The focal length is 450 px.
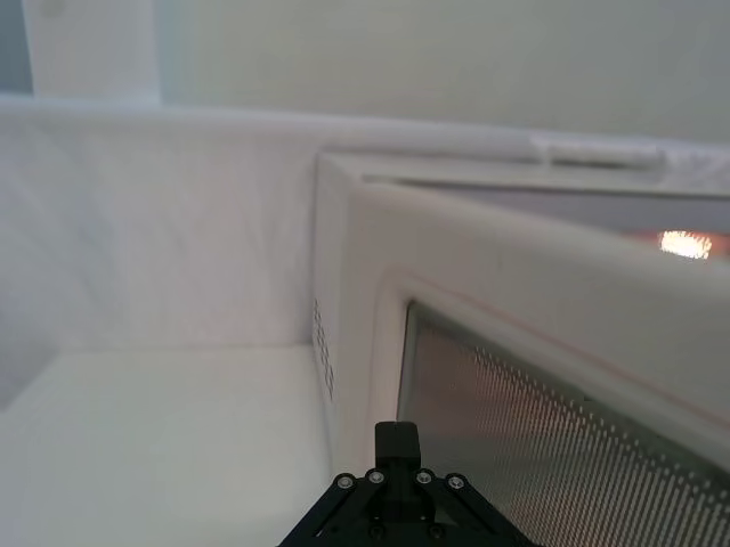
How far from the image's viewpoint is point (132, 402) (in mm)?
468

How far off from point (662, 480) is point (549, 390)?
0.046 m

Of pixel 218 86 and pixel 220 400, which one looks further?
pixel 218 86

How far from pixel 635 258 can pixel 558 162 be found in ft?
1.669

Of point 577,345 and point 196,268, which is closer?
point 577,345

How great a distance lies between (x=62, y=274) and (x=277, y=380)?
0.280m

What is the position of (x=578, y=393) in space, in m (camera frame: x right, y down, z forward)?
(0.076, 0.044, 0.163)

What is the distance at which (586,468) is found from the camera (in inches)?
6.54

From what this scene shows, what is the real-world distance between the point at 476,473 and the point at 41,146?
52.6cm

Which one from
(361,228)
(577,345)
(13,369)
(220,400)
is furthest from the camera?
(13,369)

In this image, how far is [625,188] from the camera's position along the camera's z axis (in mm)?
311

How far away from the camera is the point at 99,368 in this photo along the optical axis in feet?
1.707

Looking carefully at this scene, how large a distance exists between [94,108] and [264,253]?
23.6 cm

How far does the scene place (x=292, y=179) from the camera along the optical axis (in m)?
0.534

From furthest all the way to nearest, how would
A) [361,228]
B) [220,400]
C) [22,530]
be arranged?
[220,400] > [22,530] > [361,228]

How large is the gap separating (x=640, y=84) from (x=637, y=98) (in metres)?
0.022

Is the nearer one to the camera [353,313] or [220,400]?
[353,313]

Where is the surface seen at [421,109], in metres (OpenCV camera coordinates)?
(0.075, -0.234, 0.646)

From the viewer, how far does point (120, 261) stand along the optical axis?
0.529 m

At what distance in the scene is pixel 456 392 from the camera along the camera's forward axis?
228mm

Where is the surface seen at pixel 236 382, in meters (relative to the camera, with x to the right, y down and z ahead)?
(-0.152, 0.125, 0.519)

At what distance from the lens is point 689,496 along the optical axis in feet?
0.443

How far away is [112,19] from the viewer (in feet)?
1.748
